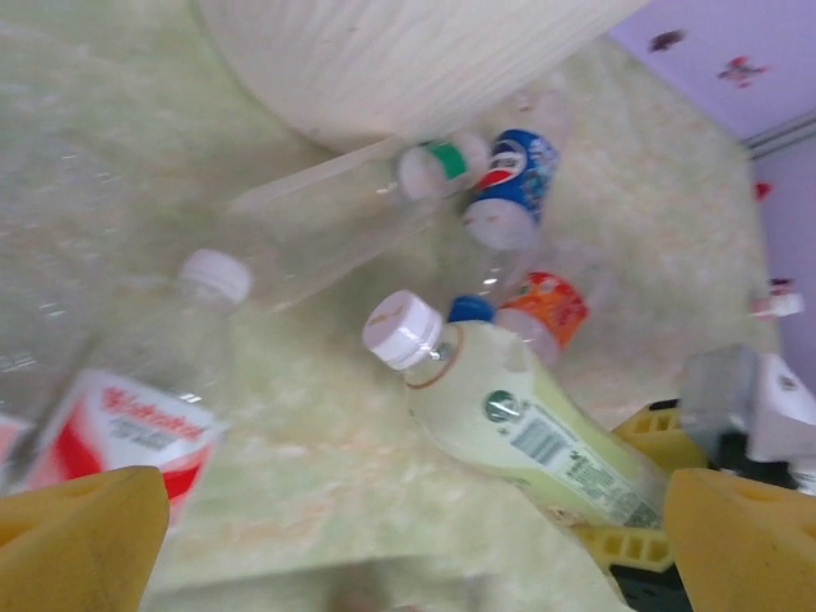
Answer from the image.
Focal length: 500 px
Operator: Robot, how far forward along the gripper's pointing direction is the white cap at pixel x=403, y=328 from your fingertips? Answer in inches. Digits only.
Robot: 3.9
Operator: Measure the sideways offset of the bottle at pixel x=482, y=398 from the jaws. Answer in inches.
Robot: 1.1 right
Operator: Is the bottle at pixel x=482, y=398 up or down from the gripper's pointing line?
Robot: down
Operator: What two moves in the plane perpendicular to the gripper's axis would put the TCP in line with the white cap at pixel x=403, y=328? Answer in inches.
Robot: 0.2 left / 1.3 down
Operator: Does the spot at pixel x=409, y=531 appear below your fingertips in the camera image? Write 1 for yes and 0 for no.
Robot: 1
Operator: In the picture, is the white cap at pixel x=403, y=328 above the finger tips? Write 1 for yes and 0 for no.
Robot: 1
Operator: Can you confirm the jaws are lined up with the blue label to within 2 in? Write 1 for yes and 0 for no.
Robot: 0
